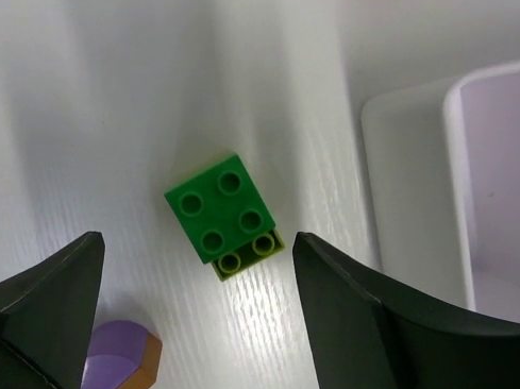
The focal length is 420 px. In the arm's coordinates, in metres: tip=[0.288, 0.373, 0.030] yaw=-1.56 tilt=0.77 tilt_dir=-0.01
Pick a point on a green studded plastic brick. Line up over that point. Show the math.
Green studded plastic brick: at (220, 209)
Spot straight below the gripper: (197, 239)
Offset right in the picture ~ 0.008 m
Offset up in the picture ~ 0.011 m
Picture right, in the arm's axes = (cos(yaw), sin(yaw)) = (cos(-1.56), sin(-1.56)) = (0.011, -1.000)
Picture up, in the arm's axes = (-sin(yaw), cos(yaw)) = (1.000, 0.011)
Move = offset right * picture right + offset up * picture up = 0.008 * (0.011, -1.000) + 0.011 * (1.000, 0.011) = (0.011, -0.008) m
Goal = tip + move = (0.288, 0.373) + (0.011, -0.008) = (0.299, 0.365) m
Distance to move = sqrt(0.011**2 + (-0.008)**2) = 0.014 m
Lined up before moving (within 0.02 m)? 0.014 < 0.02, so yes
